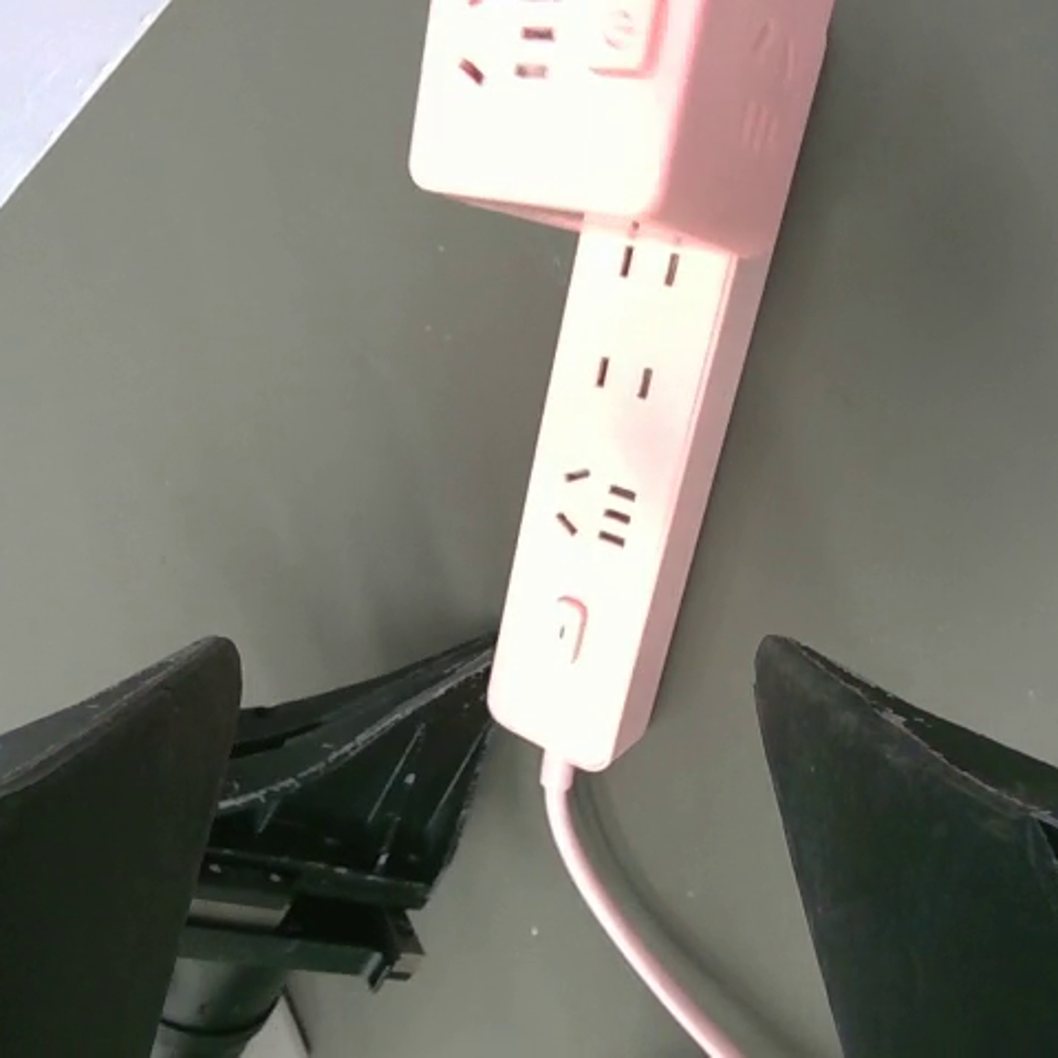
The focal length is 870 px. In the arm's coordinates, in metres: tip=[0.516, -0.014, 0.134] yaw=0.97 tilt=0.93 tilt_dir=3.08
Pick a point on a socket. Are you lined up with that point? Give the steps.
Socket: at (657, 320)
Going straight down, the gripper lands at: (730, 572)
Offset right in the picture ~ -0.011 m
Offset up in the picture ~ 0.067 m
Picture right, in the arm's axes = (cos(yaw), sin(yaw)) = (cos(0.97), sin(0.97)) = (0.565, 0.825)
Picture up, in the arm's axes = (-sin(yaw), cos(yaw)) = (-0.825, 0.565)
Move = offset right * picture right + offset up * picture up = -0.011 * (0.565, 0.825) + 0.067 * (-0.825, 0.565) = (-0.061, 0.029) m
New position = tip + move = (0.516, -0.014) + (-0.061, 0.029) = (0.455, 0.015) m
Distance to move = sqrt((-0.061)**2 + 0.029**2) = 0.068 m
Lined up (within 0.02 m)? 0.068 >= 0.02, so no
